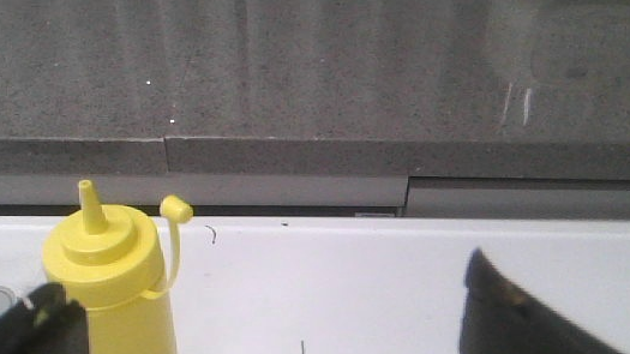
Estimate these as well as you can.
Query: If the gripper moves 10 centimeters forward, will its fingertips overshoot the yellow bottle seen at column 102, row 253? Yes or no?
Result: No
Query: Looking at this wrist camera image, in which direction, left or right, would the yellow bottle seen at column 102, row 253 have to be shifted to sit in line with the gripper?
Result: Right
